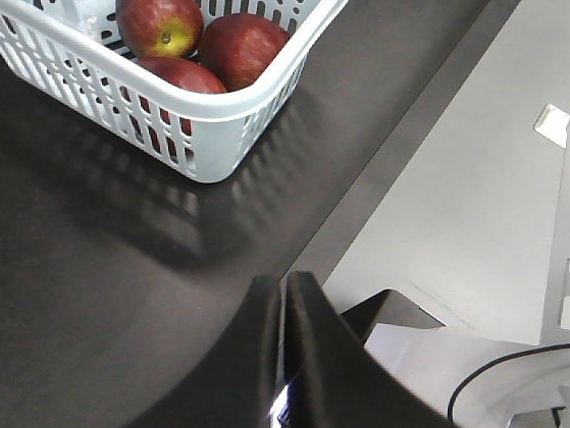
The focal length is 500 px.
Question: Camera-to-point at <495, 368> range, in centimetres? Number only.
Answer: 51.4

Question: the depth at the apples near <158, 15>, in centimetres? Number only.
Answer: 40.6

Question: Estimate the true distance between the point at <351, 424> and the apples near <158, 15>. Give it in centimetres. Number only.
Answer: 40.5

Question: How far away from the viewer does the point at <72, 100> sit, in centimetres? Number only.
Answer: 40.6

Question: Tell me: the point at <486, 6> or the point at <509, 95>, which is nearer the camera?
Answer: point at <486, 6>

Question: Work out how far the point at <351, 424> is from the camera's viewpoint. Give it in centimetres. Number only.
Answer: 6.5

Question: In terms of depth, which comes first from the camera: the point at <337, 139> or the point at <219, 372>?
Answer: point at <219, 372>

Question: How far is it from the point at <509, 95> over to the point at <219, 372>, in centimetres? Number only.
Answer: 157.7

